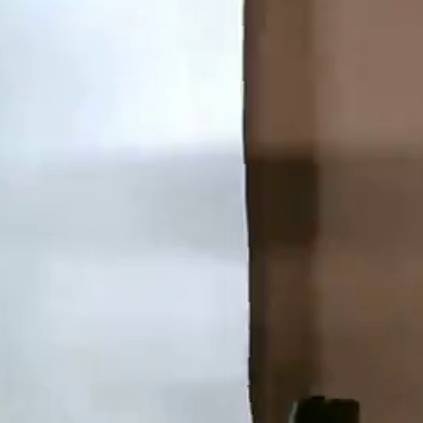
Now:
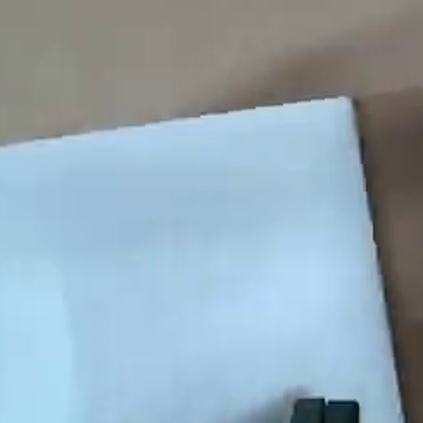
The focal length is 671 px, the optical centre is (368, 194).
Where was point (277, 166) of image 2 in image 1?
out of view
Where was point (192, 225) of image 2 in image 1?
out of view
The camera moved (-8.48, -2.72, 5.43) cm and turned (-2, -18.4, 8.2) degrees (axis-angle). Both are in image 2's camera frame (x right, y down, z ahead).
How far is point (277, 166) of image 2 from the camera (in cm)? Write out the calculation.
Match in image 1: out of view, so can't triangulate
Estimated depth ~ 18.0 cm
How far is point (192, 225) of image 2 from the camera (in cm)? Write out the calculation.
Match in image 1: out of view, so can't triangulate
Estimated depth ~ 15.3 cm
